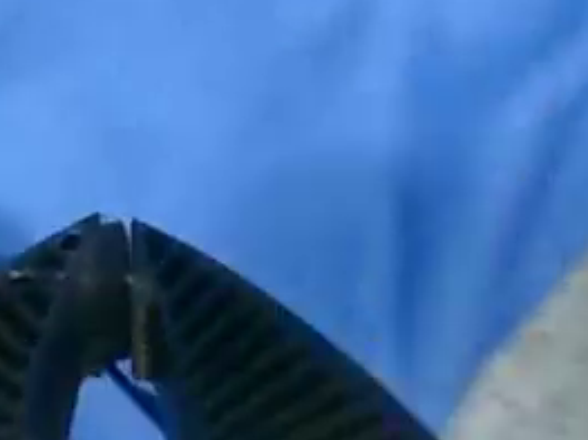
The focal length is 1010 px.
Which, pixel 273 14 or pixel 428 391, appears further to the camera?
pixel 428 391

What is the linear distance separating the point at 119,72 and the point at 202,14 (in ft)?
0.052

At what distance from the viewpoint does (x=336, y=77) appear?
0.522 feet

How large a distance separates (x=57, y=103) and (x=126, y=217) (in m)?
0.022

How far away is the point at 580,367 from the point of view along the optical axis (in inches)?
7.47

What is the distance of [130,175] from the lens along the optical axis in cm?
16.2

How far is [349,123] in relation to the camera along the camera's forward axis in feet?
0.534

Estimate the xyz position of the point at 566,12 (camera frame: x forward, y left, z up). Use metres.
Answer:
(0.160, -0.042, 0.032)

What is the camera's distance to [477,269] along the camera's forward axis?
177mm

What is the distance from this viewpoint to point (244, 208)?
167 mm

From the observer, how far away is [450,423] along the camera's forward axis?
7.53 inches

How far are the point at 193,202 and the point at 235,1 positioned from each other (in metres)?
0.034

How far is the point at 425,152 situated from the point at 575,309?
4.1cm

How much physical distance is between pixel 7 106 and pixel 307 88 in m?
0.047

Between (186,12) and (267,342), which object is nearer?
(267,342)

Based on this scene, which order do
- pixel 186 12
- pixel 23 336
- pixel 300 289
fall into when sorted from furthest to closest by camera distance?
pixel 300 289
pixel 186 12
pixel 23 336

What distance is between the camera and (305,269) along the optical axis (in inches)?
6.80

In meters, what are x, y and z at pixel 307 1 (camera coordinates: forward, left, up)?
(0.153, -0.002, 0.033)

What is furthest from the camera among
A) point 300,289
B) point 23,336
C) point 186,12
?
point 300,289

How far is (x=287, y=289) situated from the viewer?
17.4 centimetres

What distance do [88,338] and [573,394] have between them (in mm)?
104

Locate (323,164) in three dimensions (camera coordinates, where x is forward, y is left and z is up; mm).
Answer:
(165, -5, 9)
